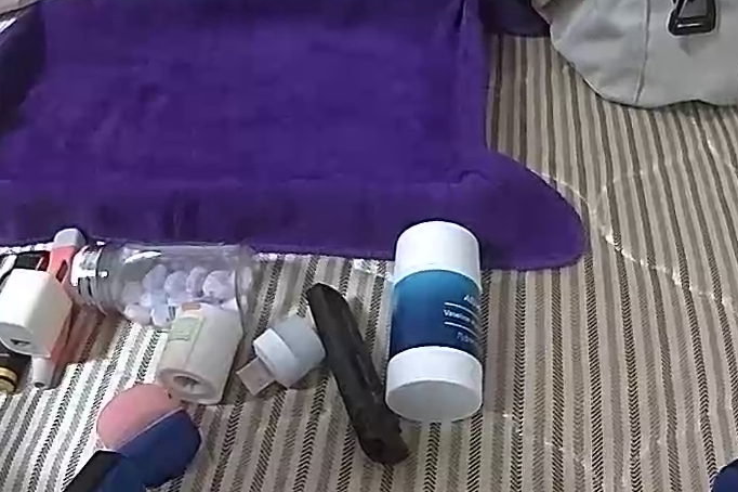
1. Picture this frame reflected across its vertical center line. On which side of the blue-and-white bottle at x=435, y=320, right or left, does the white tape roll land?
Right.
2. In image pixel coordinates, with x growing rightward, does the blue-and-white bottle at x=435, y=320 have a larger x value than the white tape roll?
Yes.
